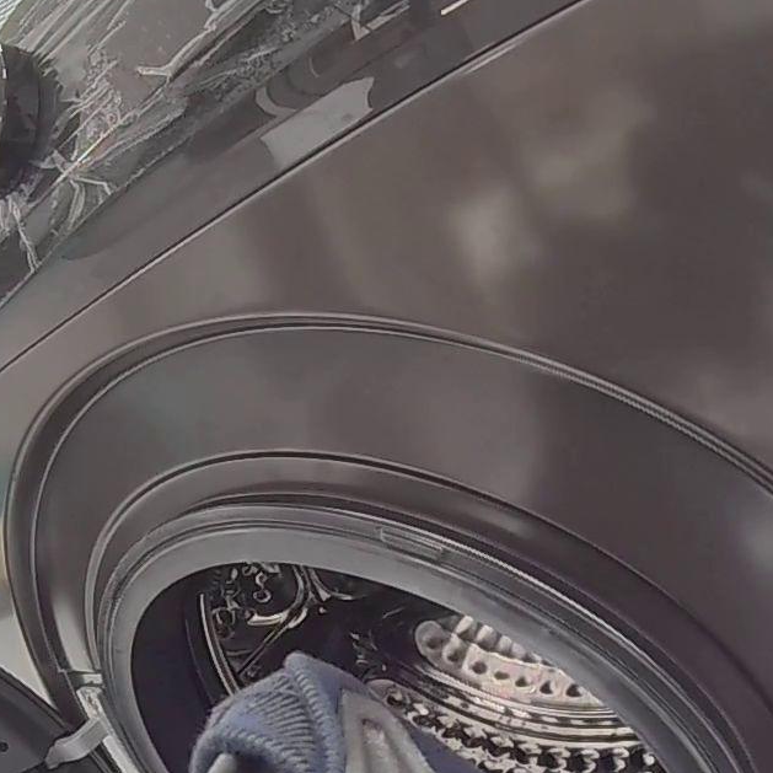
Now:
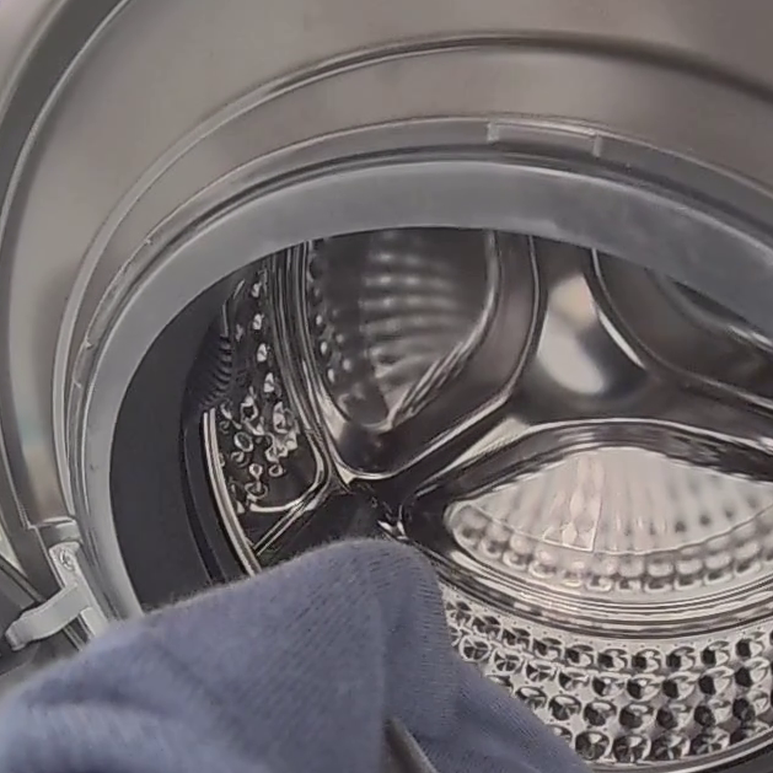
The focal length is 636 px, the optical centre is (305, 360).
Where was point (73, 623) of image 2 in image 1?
[97, 749]
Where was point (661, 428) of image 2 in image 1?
hidden
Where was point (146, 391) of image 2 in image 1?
[159, 607]
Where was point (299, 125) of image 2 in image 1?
[262, 488]
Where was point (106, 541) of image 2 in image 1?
[125, 697]
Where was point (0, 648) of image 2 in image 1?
[40, 769]
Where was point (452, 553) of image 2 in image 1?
[416, 666]
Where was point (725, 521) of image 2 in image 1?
hidden
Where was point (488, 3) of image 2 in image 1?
[381, 449]
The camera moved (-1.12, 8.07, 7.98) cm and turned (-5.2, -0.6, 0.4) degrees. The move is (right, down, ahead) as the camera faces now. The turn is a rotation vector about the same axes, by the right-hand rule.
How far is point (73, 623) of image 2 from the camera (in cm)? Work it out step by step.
In image 1: (97, 749)
Lens distortion: too large to triangulate
Estimated depth ~ 29.5 cm
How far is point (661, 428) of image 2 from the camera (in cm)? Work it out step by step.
In image 1: hidden, so can't triangulate
Estimated depth ~ 40.1 cm
